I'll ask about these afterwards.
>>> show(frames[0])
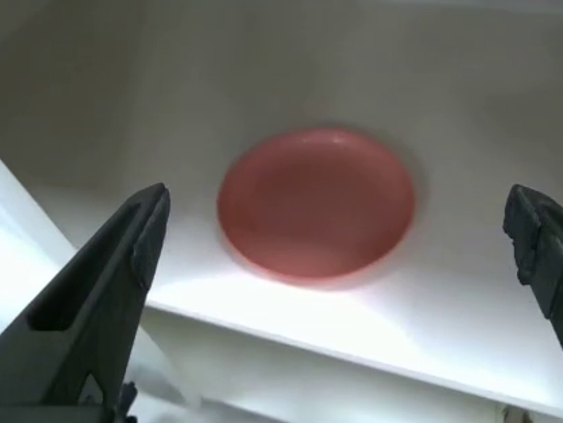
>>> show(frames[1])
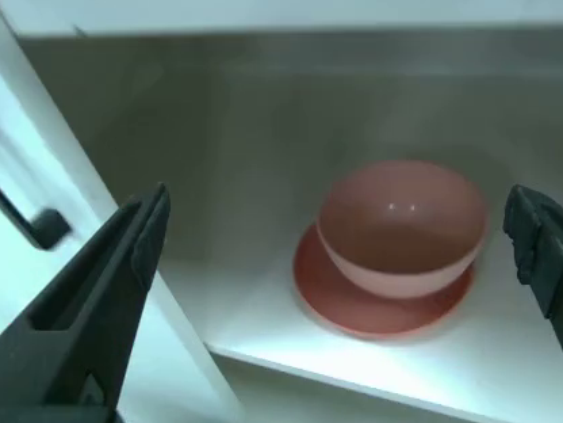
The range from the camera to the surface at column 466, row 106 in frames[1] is 0.520 m.
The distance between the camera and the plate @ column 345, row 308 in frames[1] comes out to 0.371 m.
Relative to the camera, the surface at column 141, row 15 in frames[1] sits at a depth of 0.176 m.
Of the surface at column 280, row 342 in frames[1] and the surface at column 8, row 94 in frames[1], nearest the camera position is the surface at column 8, row 94 in frames[1].
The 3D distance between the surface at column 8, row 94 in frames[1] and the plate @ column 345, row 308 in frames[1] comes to 0.276 m.
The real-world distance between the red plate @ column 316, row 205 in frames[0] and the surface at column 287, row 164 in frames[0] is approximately 0.048 m.
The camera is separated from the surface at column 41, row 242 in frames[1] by 0.277 m.
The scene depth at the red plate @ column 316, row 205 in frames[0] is 0.364 m.
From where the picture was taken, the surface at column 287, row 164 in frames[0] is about 0.387 m away.
